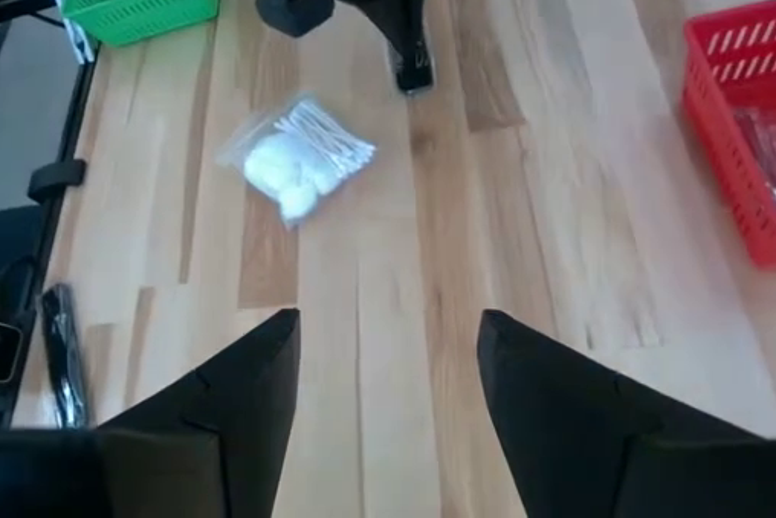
**Question:** Suppose the white packet at (292, 150) stays put and the gripper edges right from the camera's view. Does the gap between them shrink?
**Answer:** no

**Question:** Which side of the red basket at (758, 67) would you tap to send it toward the middle of the picture, right or left?
**Answer:** right

